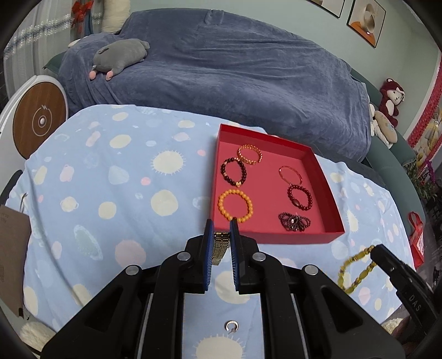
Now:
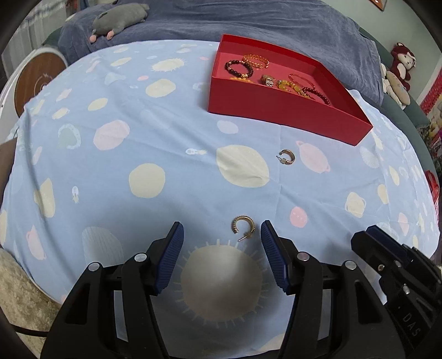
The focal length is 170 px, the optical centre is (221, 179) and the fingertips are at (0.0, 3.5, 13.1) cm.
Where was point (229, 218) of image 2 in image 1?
[223, 322]
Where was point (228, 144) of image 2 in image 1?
[222, 271]
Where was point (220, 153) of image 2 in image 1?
[218, 282]
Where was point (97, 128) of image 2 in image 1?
[115, 245]
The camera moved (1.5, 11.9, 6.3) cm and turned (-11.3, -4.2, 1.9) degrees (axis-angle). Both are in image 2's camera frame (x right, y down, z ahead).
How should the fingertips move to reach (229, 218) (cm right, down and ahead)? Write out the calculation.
In image 1: (223, 322)
Lens distortion: too large to triangulate
Depth by eye ≈ 13.2 cm
Right of the camera = (x - centre x) × depth / focal length = (229 - 221) × 13.2 / 170 = 0.6 cm
Down from the camera = (y - centre y) × depth / focal length = (218 - 179) × 13.2 / 170 = 3.0 cm
From the fingertips = (right, down, depth) - fingertips = (0.6, 3.0, 13.2) - (0.0, 3.5, 13.1) = (0.6, -0.5, 0.1) cm
Between the fingers? yes
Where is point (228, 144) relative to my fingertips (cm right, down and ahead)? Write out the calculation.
In image 1: (222, 271)
Lens distortion: too large to triangulate
Depth by eye ≈ 16.8 cm
Right of the camera = (x - centre x) × depth / focal length = (228 - 221) × 16.8 / 170 = 0.7 cm
Down from the camera = (y - centre y) × depth / focal length = (144 - 179) × 16.8 / 170 = -3.5 cm
From the fingertips = (right, down, depth) - fingertips = (0.7, -3.5, 16.8) - (0.0, 3.5, 13.1) = (0.7, -7.0, 3.7) cm
Between the fingers? no
